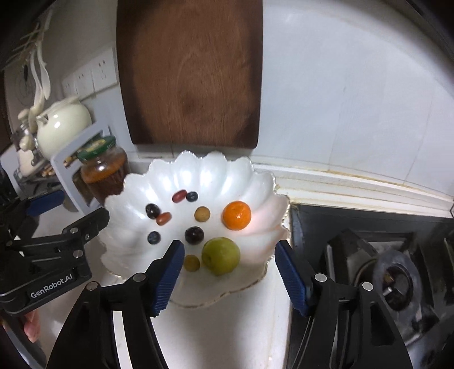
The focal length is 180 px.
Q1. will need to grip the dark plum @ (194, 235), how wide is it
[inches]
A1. 1.1in

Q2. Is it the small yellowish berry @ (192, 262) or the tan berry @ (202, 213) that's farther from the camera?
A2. the tan berry

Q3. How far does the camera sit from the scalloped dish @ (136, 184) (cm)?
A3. 29.3cm

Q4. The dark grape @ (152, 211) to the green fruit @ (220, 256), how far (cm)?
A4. 15.4cm

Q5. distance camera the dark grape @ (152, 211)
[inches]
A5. 11.1in

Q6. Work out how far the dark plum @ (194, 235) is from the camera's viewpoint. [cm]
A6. 24.7cm

